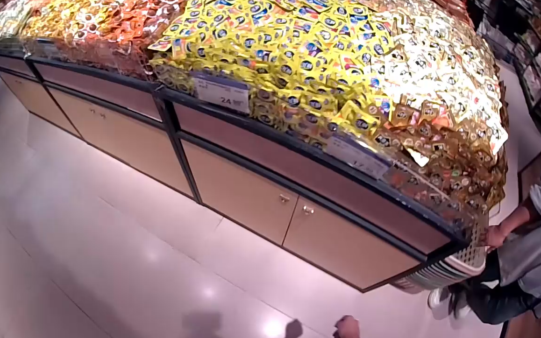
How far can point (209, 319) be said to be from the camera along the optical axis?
1129 millimetres

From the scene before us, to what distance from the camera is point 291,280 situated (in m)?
1.332

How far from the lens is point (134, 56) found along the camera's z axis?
0.746 meters

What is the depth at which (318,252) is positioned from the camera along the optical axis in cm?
123.5

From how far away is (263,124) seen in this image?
746 mm

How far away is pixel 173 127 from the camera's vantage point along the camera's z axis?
94.1 cm

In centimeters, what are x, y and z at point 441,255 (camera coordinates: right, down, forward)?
(55.6, 24.1, 76.8)

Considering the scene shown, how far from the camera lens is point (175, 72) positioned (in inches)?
29.57

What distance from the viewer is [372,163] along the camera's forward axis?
637mm

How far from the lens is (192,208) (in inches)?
57.76

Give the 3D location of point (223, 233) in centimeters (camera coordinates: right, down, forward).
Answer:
(-23.9, 33.5, 144.5)

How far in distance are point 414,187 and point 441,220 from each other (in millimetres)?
126

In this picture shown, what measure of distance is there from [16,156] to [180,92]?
1.793 meters

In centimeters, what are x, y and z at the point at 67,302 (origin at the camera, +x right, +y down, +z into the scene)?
(-106.9, 69.5, 112.6)
